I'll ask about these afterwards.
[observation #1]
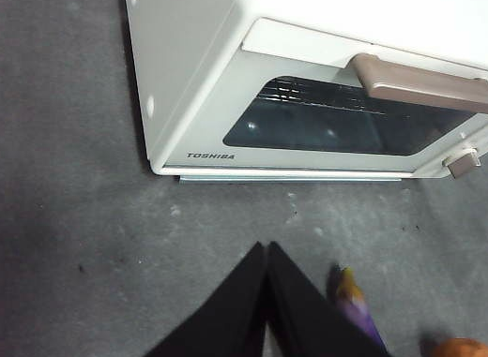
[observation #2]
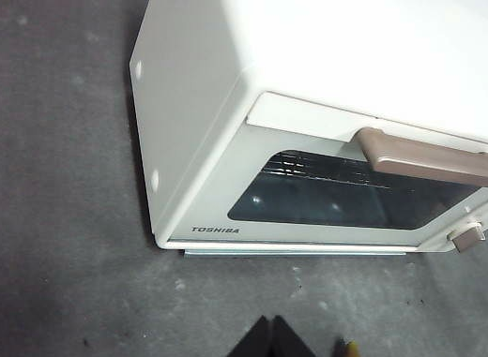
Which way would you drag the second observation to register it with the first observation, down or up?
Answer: up
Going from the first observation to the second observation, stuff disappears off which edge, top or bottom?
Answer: bottom
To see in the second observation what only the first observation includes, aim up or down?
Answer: down
